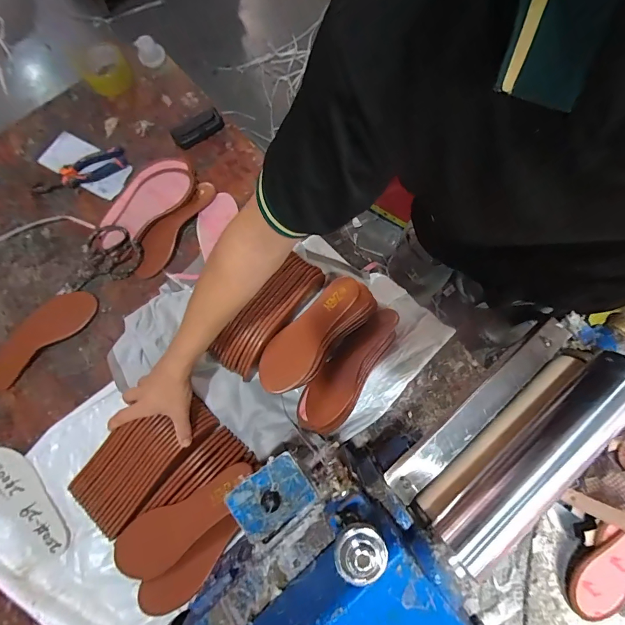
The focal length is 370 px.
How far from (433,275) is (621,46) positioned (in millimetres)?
599

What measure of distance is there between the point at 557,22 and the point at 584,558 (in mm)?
751

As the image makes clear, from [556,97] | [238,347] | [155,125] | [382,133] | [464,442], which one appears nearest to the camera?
[556,97]

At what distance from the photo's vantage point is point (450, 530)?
0.337 meters

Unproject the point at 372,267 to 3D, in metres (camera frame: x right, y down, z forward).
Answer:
(0.115, -0.088, 0.699)

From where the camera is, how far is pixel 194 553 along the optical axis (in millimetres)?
534

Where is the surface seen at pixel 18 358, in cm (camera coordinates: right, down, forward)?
(-53.8, 8.2, 68.8)

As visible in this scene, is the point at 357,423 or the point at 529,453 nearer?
the point at 529,453

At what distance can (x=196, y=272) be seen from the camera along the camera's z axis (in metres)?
0.720

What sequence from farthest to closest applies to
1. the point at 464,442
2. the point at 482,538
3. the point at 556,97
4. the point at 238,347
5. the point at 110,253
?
the point at 110,253
the point at 238,347
the point at 464,442
the point at 482,538
the point at 556,97

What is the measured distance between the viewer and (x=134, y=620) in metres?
0.600

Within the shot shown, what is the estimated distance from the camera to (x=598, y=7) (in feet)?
0.466

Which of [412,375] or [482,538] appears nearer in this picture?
[482,538]

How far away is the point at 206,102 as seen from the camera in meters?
0.792

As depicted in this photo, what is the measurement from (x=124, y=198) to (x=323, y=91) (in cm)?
62.9

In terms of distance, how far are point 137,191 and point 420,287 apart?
0.623 meters

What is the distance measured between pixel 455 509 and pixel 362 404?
1.012 feet

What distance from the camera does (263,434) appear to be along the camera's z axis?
2.023 ft

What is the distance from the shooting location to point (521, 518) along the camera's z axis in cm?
32.7

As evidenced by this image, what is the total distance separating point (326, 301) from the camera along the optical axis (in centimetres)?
62.5

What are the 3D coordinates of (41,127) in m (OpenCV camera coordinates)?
(-0.602, -0.414, 0.800)

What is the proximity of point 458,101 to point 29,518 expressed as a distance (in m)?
0.831

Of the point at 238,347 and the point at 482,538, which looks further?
the point at 238,347
